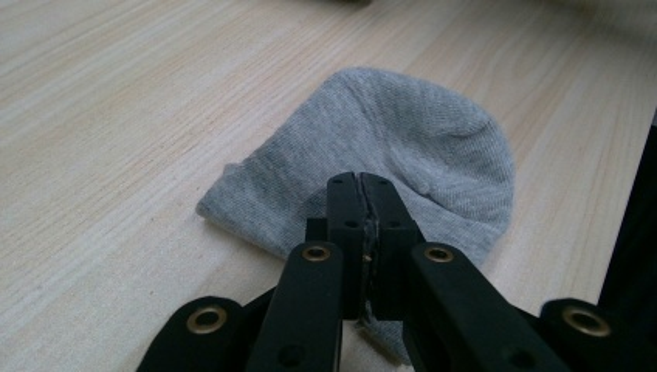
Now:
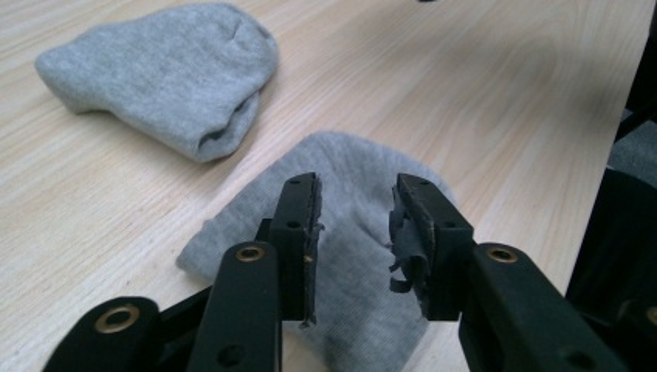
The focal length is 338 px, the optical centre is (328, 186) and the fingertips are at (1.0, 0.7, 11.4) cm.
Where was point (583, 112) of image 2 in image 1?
[631, 51]
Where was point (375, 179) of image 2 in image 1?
[412, 119]
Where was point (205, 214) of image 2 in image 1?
[230, 152]
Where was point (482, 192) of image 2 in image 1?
[524, 134]
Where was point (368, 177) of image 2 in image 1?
[403, 118]
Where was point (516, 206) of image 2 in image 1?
[561, 149]
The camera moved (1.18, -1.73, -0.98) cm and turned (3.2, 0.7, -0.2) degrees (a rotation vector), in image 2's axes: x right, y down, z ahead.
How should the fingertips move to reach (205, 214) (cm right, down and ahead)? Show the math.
Match in image 1: (230, 152)
Lens distortion: small
With the camera's turn undone = (230, 152) rotated by (-3.2, -0.7, 0.2) degrees = (226, 171)
Parallax in y = 171 − 214 = -43 px
Pixels from centre = 171 − 186 = -15 px
Depth = (focal length × move down − pixels from centre × move ahead) ÷ parallax = (338 × (-1.73) − (-15) × (-0.98)) ÷ (-43) = (-584.74 − 14.7) ÷ (-43) = -599.44 ÷ (-43) = 13.9 cm
Right of the camera = (x − centre x) × depth ÷ focal length = (205 − 328) × 13.9 ÷ 338 = -5.1 cm
Down from the camera = (y − centre y) × depth ÷ focal length = (214 − 186) × 13.9 ÷ 338 = 1.2 cm
Offset = (right, down, depth) − fingertips = (-5.1, 1.2, 13.9) − (1.0, 0.7, 11.4) = (-6.1, 0.5, 2.5) cm
Between the fingers? no
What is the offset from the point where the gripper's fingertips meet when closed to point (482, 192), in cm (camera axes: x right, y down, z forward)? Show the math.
Match in image 1: (524, 134)
Lens distortion: small
With the camera's turn undone = (524, 134) rotated by (-3.2, -0.7, 0.2) degrees = (517, 154)
Parallax in y = 154 − 192 = -38 px
Pixels from centre = 154 − 186 = -32 px
Depth = (focal length × move down − pixels from centre × move ahead) ÷ parallax = (338 × (-1.73) − (-32) × (-0.98)) ÷ (-38) = (-584.74 − 31.36) ÷ (-38) = -616.1 ÷ (-38) = 16.2 cm
Right of the camera = (x − centre x) × depth ÷ focal length = (482 − 328) × 16.2 ÷ 338 = 7.4 cm
Down from the camera = (y − centre y) × depth ÷ focal length = (192 − 186) × 16.2 ÷ 338 = 0.3 cm
Offset = (right, down, depth) − fingertips = (7.4, 0.3, 16.2) − (1.0, 0.7, 11.4) = (6.4, -0.4, 4.8) cm
Between the fingers? no
